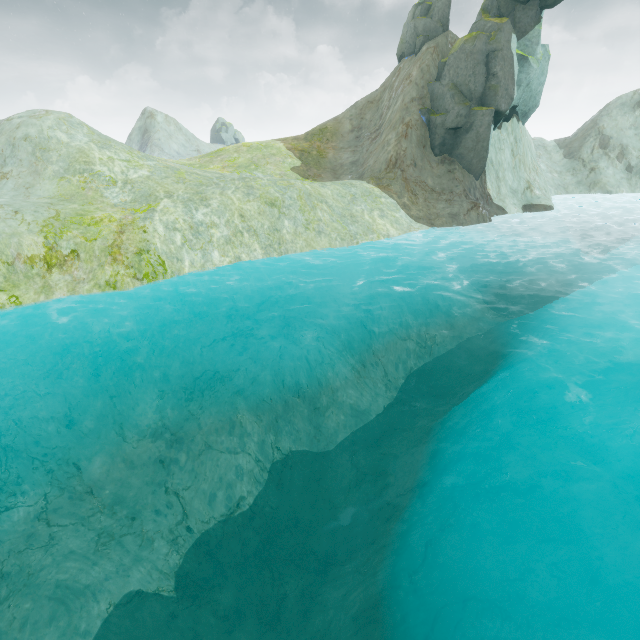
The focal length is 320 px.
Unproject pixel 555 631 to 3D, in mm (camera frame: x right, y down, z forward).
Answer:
(3476, 4597, 4723)

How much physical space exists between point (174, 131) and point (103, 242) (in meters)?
57.2

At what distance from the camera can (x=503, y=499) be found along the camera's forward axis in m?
6.75

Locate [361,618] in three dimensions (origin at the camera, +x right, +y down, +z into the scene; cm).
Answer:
(99, 715, 767)

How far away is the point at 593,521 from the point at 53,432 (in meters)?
14.7

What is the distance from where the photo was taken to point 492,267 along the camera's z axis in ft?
83.6

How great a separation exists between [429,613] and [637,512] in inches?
160

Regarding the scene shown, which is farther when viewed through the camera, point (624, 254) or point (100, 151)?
point (624, 254)

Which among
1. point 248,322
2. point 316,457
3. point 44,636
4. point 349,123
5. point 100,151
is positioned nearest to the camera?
point 44,636

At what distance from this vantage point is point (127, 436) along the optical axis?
11789 mm

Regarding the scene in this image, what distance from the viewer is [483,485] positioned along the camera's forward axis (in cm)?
725

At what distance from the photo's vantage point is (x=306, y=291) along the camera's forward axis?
57.3 feet

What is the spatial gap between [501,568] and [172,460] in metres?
10.6

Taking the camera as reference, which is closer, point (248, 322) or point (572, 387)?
point (572, 387)

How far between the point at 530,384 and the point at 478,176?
2480cm

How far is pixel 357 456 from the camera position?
43.6 feet

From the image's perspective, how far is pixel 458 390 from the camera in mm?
16531

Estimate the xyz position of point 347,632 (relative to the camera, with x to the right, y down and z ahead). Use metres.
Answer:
(0.68, 7.74, 7.93)

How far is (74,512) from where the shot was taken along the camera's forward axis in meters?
9.88

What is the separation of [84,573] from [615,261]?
3362cm

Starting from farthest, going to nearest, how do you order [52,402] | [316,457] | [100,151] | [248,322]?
[100,151], [248,322], [316,457], [52,402]

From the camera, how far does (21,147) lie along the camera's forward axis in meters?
17.2

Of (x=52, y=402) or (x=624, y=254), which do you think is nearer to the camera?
(x=52, y=402)
